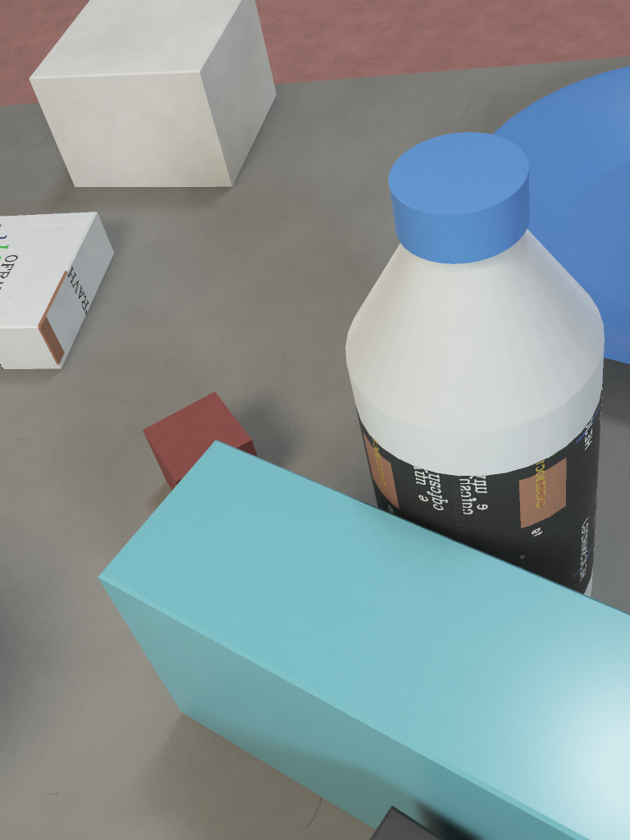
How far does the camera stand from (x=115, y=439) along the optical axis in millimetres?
406

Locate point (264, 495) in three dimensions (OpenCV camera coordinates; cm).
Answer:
(-1.4, 2.0, 26.7)

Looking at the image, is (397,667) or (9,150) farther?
(9,150)

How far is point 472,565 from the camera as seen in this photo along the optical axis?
241mm

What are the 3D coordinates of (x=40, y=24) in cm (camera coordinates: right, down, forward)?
(-72.7, -104.8, 262.8)

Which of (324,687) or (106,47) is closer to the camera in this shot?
(324,687)

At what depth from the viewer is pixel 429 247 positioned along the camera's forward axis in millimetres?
213

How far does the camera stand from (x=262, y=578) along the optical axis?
249 millimetres

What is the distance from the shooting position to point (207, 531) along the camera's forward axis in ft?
0.861

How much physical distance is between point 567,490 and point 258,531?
0.264 ft

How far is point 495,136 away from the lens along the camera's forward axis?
0.220m

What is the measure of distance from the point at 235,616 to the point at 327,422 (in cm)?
15.8

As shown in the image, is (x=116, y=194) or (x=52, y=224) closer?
(x=52, y=224)

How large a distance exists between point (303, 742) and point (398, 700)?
50mm

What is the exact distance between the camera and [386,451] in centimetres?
25.1

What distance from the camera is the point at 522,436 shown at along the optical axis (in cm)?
23.1

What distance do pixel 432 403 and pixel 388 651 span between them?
2.30 inches

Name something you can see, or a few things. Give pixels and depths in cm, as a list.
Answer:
- box (157, 92): 47.8 cm
